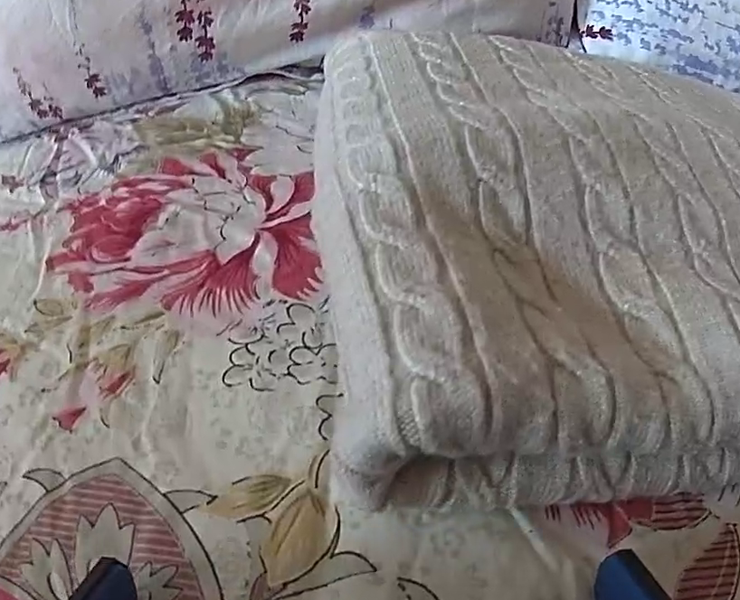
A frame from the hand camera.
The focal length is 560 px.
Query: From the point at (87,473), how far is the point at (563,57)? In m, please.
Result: 0.218 meters.
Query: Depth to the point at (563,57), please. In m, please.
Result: 0.199 meters.
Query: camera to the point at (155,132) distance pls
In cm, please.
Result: 27.5 centimeters.
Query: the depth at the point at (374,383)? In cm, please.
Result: 9.7 centimeters.
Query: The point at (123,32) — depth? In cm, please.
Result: 25.6 centimeters.
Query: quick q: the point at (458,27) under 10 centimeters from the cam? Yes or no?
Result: No.
